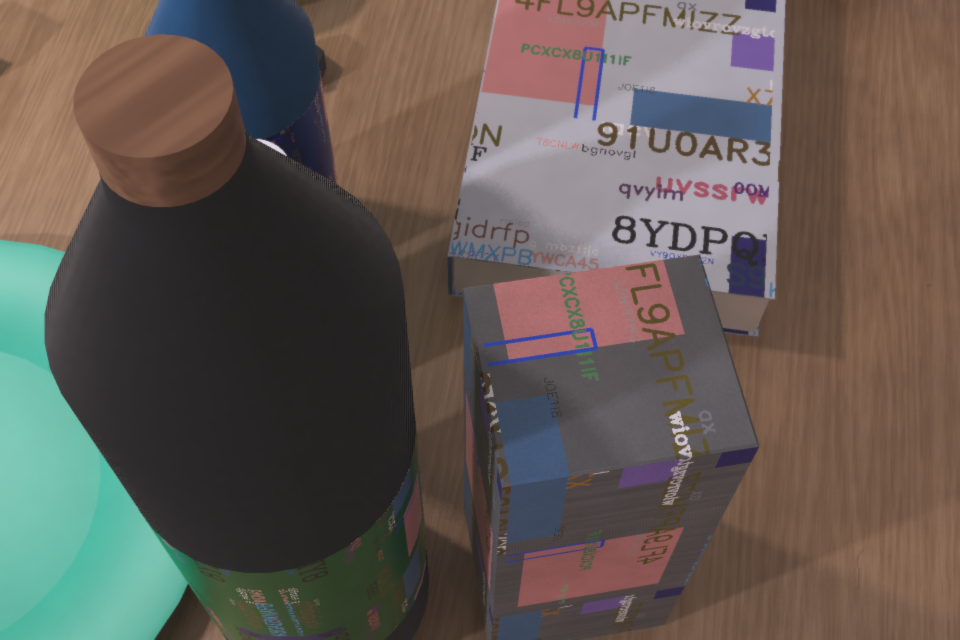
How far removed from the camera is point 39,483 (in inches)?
20.30

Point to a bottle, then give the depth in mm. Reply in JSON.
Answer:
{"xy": [241, 357], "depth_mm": 261}

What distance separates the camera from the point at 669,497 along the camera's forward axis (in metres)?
0.356

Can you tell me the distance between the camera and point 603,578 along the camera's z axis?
0.418 m

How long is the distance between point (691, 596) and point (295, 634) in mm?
178

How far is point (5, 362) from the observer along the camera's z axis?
544 millimetres

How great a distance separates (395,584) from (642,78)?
0.966 feet

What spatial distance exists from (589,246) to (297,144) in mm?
141

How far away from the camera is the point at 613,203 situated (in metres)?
0.552

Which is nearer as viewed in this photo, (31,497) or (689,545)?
(689,545)

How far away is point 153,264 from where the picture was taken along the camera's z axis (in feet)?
0.809

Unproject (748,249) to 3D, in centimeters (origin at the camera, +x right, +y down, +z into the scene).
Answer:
(12.1, -3.2, 54.0)

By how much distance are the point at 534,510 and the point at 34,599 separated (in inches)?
9.92

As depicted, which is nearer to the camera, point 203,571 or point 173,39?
point 173,39

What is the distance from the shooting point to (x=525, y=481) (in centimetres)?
32.6

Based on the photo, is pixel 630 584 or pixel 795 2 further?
pixel 795 2

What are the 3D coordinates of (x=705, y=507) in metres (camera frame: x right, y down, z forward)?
(0.069, 0.058, 0.370)

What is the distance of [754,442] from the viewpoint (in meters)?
0.332
